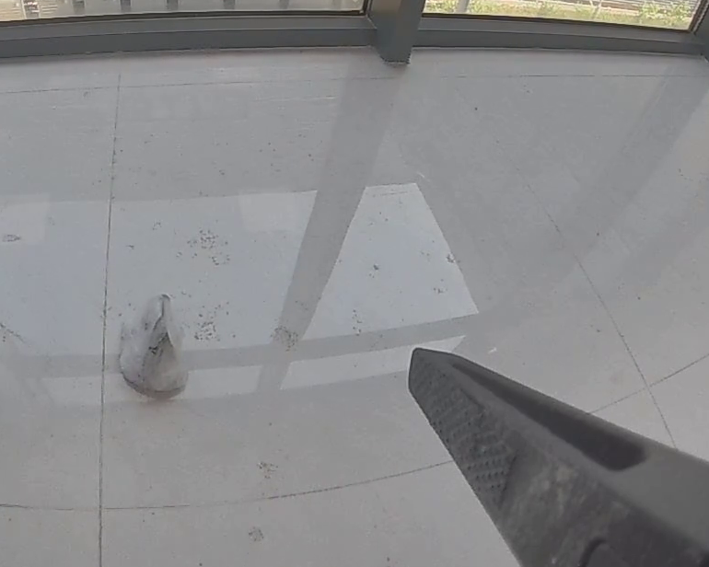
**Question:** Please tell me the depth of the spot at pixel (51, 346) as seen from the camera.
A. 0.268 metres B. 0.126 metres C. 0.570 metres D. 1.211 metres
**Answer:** C. 0.570 metres

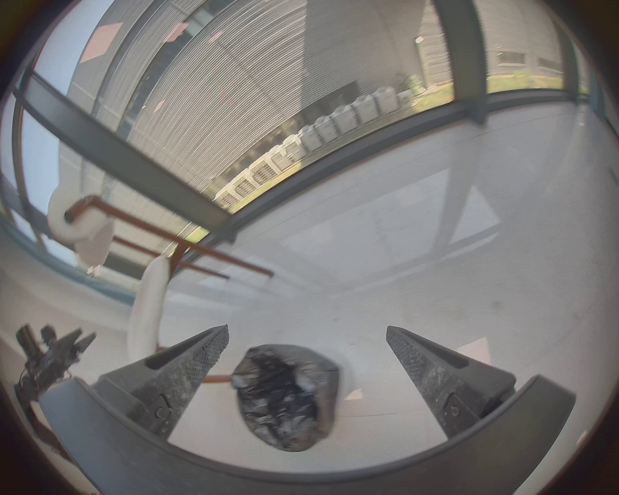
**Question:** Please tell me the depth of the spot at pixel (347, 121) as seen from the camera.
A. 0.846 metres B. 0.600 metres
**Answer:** B. 0.600 metres

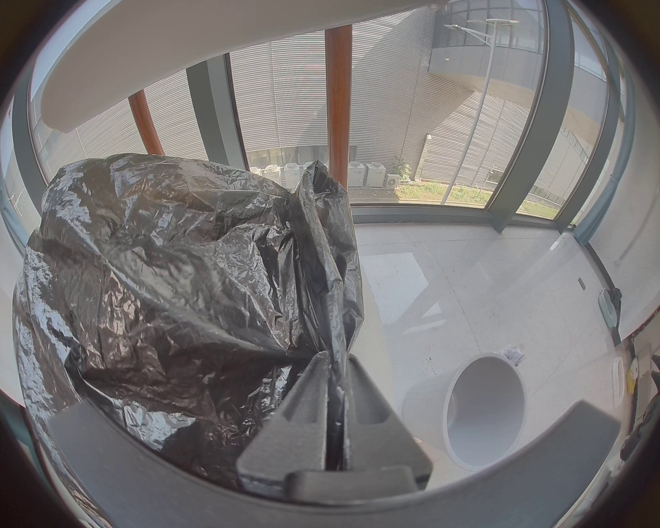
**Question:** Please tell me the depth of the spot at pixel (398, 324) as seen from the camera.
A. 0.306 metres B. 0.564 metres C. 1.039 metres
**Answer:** B. 0.564 metres

